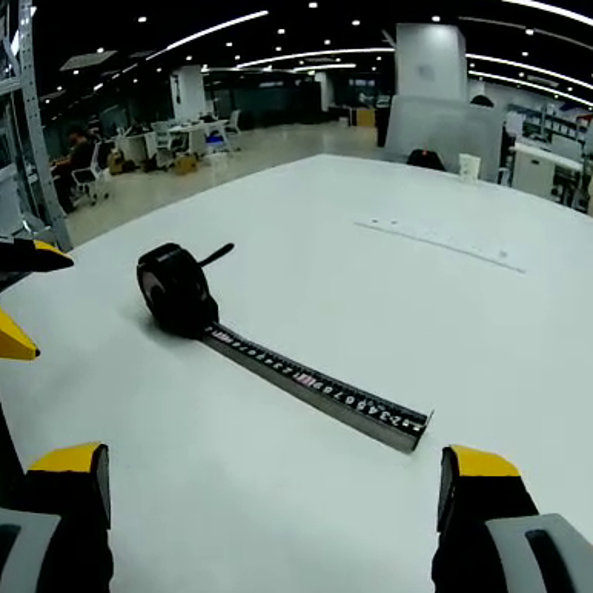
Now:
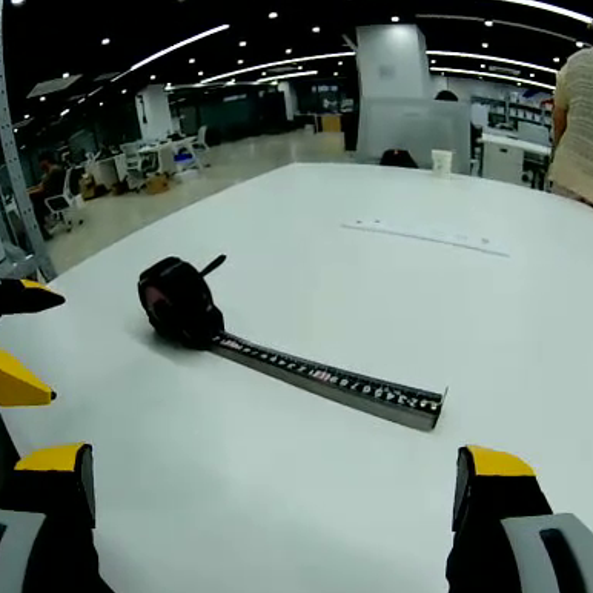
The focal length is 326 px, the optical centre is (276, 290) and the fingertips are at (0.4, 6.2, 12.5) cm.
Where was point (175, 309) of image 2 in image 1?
[168, 296]
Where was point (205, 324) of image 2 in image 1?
[198, 314]
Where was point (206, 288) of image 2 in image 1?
[202, 277]
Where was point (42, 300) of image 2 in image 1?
[51, 262]
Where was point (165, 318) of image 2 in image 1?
[158, 304]
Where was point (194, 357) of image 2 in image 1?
[184, 345]
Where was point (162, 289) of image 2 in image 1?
[158, 275]
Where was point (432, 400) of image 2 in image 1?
[415, 421]
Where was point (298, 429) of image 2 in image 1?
[275, 432]
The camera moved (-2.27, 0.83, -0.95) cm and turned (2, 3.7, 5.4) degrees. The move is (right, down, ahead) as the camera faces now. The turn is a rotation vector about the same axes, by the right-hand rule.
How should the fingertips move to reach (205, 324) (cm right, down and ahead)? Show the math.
Match in image 1: (198, 314)
Lens distortion: small
Corrected for the turn = (198, 314) rotated by (-2, -3.7, -5.4) degrees = (178, 334)
Disparity in x = 178 − 205 = -27 px
Pixels from centre = 178 − 276 = -98 px
Depth = (focal length × move right − pixels from centre × move ahead) ÷ disparity = (326 × (-2.27) − (-98) × (-0.95)) ÷ (-27) = (-740.02 − 93.1) ÷ (-27) = -833.12 ÷ (-27) = 30.9 cm
Right of the camera ≈ -6.9 cm
Down from the camera ≈ 3.4 cm
Offset = (right, down, depth) − fingertips = (-6.9, 3.4, 30.9) − (0.4, 6.2, 12.5) = (-7.3, -2.8, 18.4) cm
Between the fingers? no
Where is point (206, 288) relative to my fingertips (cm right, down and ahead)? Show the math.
Match in image 1: (202, 277)
Lens distortion: small
Corrected for the turn = (202, 277) rotated by (-2, -3.7, -5.4) degrees = (179, 296)
Disparity in x = 179 − 206 = -27 px
Pixels from centre = 179 − 276 = -97 px
Depth = (focal length × move right − pixels from centre × move ahead) ÷ disparity = (326 × (-2.27) − (-97) × (-0.95)) ÷ (-27) = (-740.02 − 92.15) ÷ (-27) = -832.17 ÷ (-27) = 30.8 cm
Right of the camera = (x − centre x) × depth ÷ focal length = (206 − 276) × 30.8 ÷ 326 = -6.6 cm
Down from the camera = (y − centre y) × depth ÷ focal length = (288 − 290) × 30.8 ÷ 326 = -0.2 cm
Offset = (right, down, depth) − fingertips = (-6.6, -0.2, 30.8) − (0.4, 6.2, 12.5) = (-7.0, -6.4, 18.3) cm
Between the fingers? no
